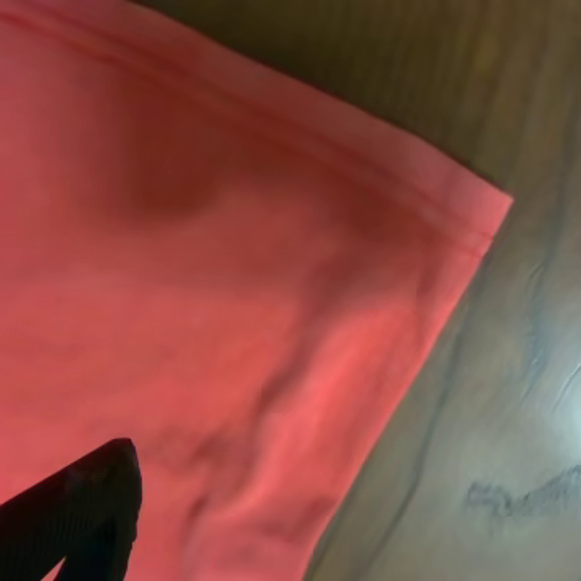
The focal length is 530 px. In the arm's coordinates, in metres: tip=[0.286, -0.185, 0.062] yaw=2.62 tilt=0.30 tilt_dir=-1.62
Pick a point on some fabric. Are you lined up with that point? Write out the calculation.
Fabric: at (165, 250)
Where the gripper would land: (393, 362)
Error right in the image ≈ -0.075 m
Error up in the image ≈ 0.034 m
Image right, in the arm's axes = (cos(yaw), sin(yaw)) = (cos(2.62), sin(2.62)) = (-0.867, 0.498)
Image up, in the arm's axes = (-sin(yaw), cos(yaw)) = (-0.498, -0.867)
Move = error right × image right + error up × image up = -0.075 × (-0.867, 0.498) + 0.034 × (-0.498, -0.867) = (0.048, -0.067) m
New position = tip + move = (0.286, -0.185) + (0.048, -0.067) = (0.334, -0.252) m
Distance to move = √(0.048² + (-0.067)²) = 0.082 m
Lined up (within 0.02 m)? 0.082 ≥ 0.02, so no
